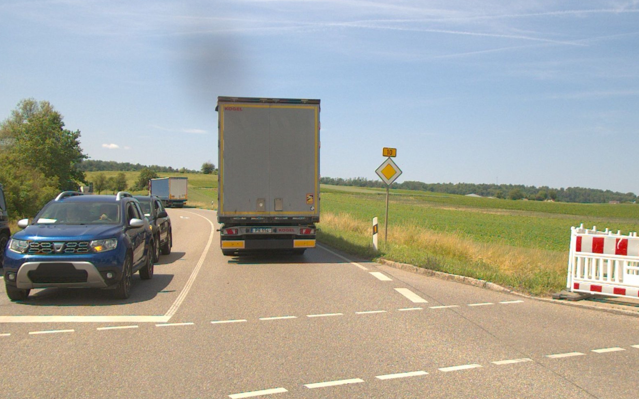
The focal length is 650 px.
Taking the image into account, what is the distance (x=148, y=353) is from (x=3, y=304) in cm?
433

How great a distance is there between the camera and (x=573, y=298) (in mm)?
10608

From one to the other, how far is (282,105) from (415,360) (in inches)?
400

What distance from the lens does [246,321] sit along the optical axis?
8649mm

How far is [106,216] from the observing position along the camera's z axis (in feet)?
38.6

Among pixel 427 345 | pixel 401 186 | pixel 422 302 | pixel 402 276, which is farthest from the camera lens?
pixel 401 186

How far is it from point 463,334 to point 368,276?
6.06 meters

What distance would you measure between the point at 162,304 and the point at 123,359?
355 centimetres

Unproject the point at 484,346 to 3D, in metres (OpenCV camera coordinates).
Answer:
(1.86, 1.58, 7.33)

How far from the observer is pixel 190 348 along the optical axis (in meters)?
7.01

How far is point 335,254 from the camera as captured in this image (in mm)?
19278

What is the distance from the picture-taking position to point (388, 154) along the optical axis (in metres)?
19.1

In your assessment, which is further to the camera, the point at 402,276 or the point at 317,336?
the point at 402,276

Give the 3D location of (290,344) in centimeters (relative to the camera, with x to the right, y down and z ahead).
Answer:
(-31, 152, 719)

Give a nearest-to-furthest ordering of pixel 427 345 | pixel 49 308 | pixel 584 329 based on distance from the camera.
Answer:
pixel 427 345
pixel 584 329
pixel 49 308

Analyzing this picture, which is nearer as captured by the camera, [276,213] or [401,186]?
[276,213]

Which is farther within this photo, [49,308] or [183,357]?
[49,308]

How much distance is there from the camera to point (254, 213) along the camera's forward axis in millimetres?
15853

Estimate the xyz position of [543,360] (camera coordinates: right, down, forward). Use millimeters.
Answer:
(2305, 1580, 6684)

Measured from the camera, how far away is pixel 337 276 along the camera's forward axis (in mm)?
13959

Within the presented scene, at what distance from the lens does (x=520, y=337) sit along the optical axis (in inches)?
308

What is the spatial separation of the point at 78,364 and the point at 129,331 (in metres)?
1.58

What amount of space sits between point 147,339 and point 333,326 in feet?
7.54
